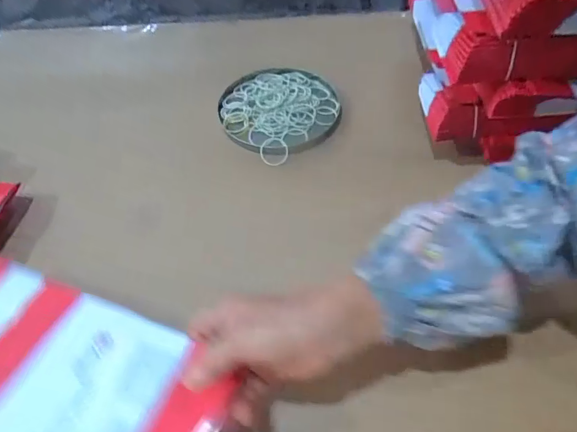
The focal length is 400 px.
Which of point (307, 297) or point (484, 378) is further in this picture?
point (484, 378)

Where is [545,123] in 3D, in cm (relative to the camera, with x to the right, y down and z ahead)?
(28.6, -10.3, 43.3)

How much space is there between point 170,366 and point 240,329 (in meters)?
0.07

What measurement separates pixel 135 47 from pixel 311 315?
2.258 ft

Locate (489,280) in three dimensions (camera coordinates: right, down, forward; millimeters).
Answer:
(144, 46, 281)

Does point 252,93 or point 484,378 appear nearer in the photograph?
point 484,378

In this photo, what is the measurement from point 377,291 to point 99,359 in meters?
0.22

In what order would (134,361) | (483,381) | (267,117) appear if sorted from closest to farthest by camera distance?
(134,361) → (483,381) → (267,117)

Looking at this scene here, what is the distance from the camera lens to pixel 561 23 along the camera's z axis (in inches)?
13.52

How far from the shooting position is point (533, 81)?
0.40m

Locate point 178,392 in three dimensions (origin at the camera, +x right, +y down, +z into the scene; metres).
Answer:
(-0.079, 0.128, 0.295)

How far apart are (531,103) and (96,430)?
48.6 centimetres

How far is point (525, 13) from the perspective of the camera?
334 mm

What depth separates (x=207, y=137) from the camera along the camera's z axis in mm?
548

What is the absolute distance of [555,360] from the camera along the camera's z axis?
35.2cm

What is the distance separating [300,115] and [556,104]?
29.9 centimetres

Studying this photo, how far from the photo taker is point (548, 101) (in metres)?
0.41

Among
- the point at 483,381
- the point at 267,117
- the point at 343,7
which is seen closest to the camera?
the point at 483,381

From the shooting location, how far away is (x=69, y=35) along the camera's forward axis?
711mm

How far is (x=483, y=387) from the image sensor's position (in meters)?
0.35

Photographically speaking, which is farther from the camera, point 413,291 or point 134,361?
point 134,361

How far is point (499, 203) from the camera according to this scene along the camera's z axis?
302mm

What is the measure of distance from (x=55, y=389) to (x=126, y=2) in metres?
2.22
